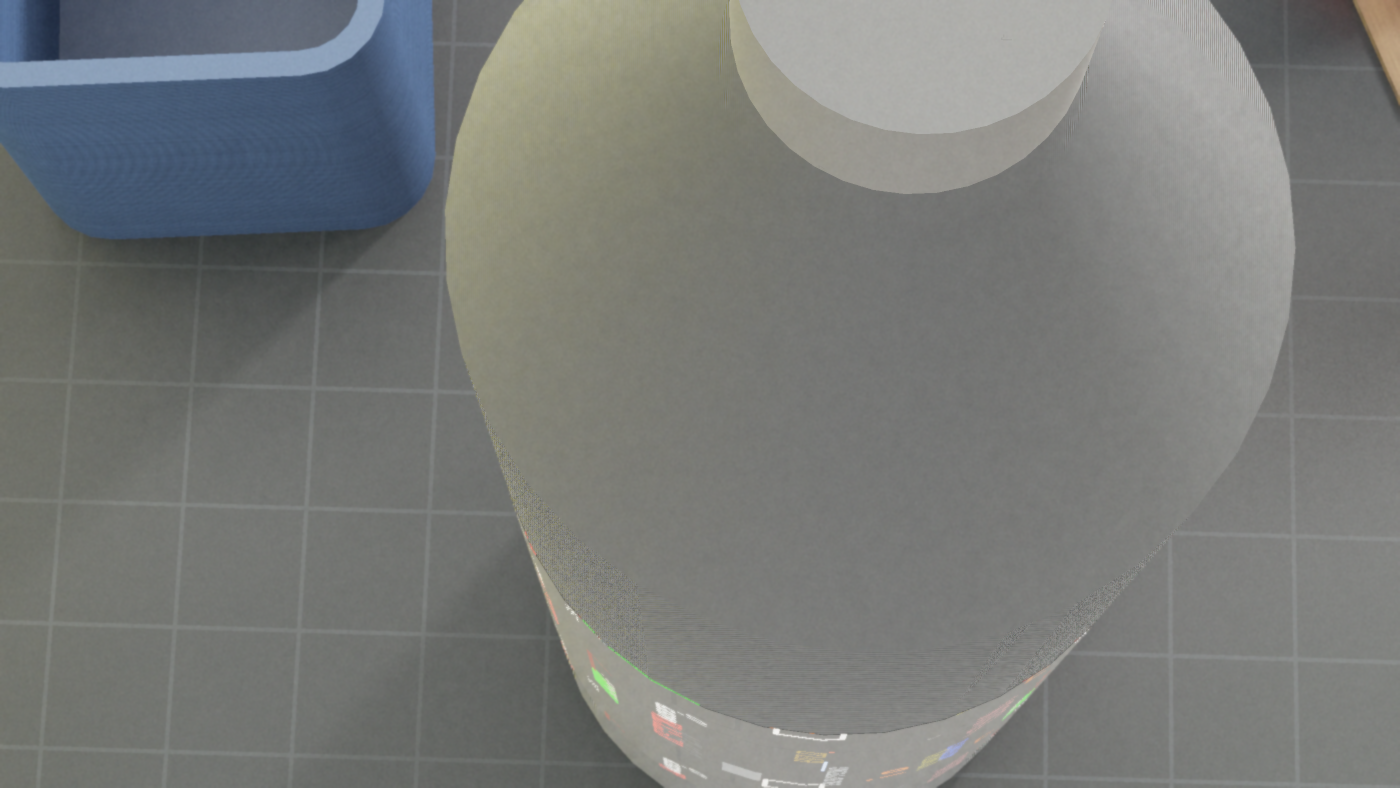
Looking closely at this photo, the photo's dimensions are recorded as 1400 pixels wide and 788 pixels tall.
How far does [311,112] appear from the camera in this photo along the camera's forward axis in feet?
1.569

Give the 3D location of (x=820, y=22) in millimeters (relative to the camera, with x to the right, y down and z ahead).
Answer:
(9, -29, 226)

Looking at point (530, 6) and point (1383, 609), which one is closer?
point (530, 6)

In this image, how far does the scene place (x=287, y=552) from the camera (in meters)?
0.532

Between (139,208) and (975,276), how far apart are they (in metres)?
0.301

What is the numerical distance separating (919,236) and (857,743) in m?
0.145

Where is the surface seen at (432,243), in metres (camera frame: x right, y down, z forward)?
(-0.050, -0.028, 0.545)

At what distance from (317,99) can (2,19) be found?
0.068 meters

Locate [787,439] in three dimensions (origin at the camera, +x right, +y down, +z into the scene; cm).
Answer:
(0.8, 0.4, 27.1)

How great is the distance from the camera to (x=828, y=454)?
271mm

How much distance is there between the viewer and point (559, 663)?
1.731 feet

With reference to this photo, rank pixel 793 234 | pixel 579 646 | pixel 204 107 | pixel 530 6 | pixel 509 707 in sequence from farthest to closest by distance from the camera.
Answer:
pixel 509 707, pixel 204 107, pixel 579 646, pixel 530 6, pixel 793 234

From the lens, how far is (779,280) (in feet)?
0.842

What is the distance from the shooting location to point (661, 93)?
0.262 meters

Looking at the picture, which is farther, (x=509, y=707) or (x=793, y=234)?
(x=509, y=707)

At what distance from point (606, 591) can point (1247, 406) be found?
0.073 m

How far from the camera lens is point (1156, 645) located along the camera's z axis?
52.8 cm

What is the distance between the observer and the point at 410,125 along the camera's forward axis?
0.513 m

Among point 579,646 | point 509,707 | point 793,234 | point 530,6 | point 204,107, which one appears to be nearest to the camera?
point 793,234

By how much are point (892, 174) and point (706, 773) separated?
0.763 feet

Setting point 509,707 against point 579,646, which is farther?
point 509,707

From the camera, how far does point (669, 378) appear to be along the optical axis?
0.273 m

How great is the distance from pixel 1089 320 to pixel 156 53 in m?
0.320
